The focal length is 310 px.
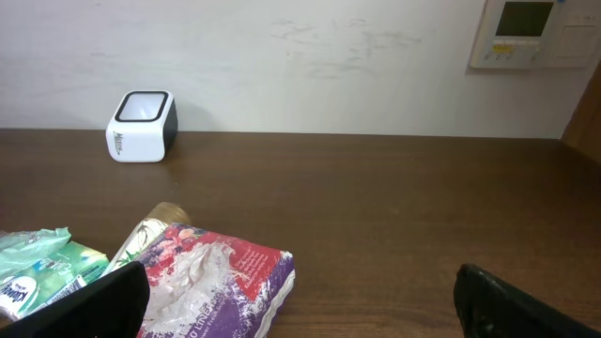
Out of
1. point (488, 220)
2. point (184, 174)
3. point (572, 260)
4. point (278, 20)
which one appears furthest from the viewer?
point (278, 20)

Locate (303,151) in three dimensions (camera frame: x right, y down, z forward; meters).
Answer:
(0.011, -0.030, 0.559)

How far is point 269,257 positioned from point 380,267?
133 mm

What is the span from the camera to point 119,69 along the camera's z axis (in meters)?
0.566

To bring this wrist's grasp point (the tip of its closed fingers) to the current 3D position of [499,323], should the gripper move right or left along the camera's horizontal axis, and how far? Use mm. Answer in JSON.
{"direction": "right", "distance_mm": 50}

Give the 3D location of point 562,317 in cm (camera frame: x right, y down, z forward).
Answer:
(5.5, 3.1, 6.3)

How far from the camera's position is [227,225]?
375 millimetres

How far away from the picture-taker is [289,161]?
525 millimetres

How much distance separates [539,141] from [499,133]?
0.265ft

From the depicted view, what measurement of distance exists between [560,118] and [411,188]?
0.439 metres

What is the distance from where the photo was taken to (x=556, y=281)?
31.4 cm

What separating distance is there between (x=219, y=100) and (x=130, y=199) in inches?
10.39

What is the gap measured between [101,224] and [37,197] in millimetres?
131

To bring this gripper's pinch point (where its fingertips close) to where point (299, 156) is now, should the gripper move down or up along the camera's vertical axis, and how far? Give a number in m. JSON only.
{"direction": "up", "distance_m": 0.056}

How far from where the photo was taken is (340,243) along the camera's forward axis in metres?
0.353

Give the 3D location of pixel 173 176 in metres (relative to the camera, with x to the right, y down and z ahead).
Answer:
(-0.193, 0.014, 0.472)

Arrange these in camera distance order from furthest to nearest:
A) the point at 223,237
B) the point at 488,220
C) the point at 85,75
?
the point at 85,75 → the point at 488,220 → the point at 223,237

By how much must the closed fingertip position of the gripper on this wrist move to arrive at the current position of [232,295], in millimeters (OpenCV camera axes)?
(-47, 56, 123)

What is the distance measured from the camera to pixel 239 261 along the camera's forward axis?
0.813ft

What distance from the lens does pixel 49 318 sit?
0.061m

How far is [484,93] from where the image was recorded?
60.4cm

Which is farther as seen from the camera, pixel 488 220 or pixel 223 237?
pixel 488 220

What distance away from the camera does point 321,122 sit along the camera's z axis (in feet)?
2.055

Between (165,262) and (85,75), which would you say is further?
(85,75)

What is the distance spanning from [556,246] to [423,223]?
151mm

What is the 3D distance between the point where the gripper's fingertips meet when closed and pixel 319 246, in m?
0.261

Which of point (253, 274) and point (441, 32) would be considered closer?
point (253, 274)
